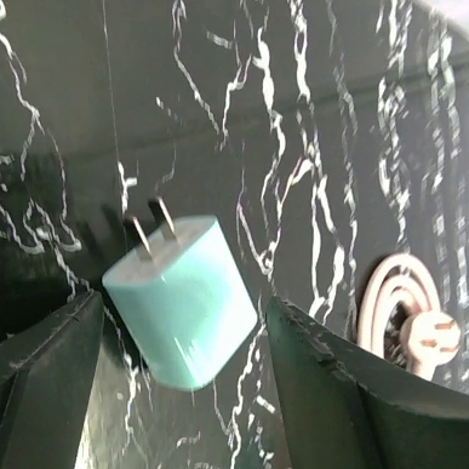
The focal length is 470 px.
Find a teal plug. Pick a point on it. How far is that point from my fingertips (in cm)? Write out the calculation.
Where the fingertips would meet: pixel (181, 308), depth ≈ 14.9 cm
Teal plug: pixel (178, 293), depth ≈ 14.5 cm
Forward = object depth − fingertip depth = 14.5 − 14.9 = -0.4 cm
Right of the fingertips ≈ -0.1 cm
Down from the fingertips ≈ -0.5 cm
Straight-line distance = √(forward² + right² + down²) = √((-0.4)² + (-0.1)² + (-0.5)²) = 0.6 cm
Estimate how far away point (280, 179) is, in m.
0.232
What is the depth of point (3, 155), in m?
0.132
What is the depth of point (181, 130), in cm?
18.3
